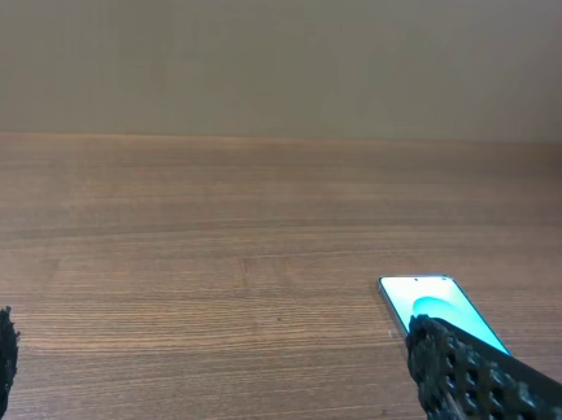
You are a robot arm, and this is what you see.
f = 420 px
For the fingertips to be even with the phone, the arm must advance 21cm.
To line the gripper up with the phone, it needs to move 18cm right.
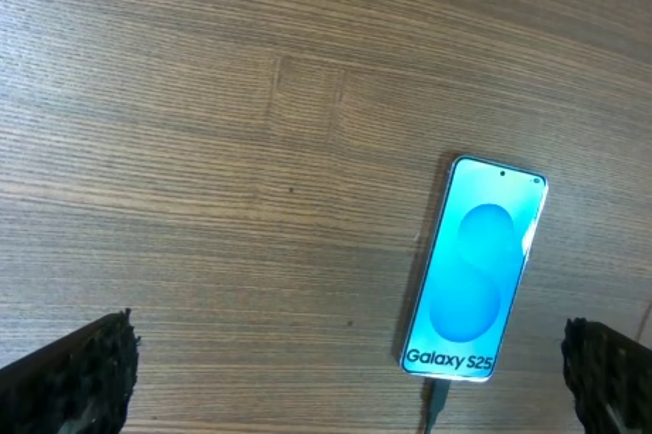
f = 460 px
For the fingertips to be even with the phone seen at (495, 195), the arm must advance 19cm.
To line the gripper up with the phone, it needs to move 9cm right.
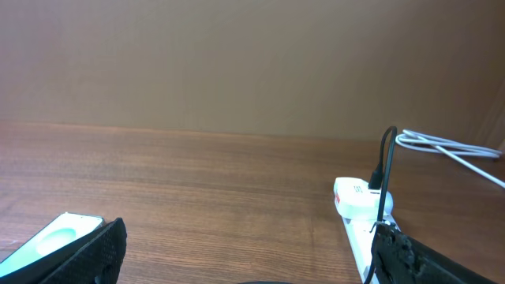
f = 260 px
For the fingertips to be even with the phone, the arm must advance 18cm.
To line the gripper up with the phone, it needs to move 24cm left.
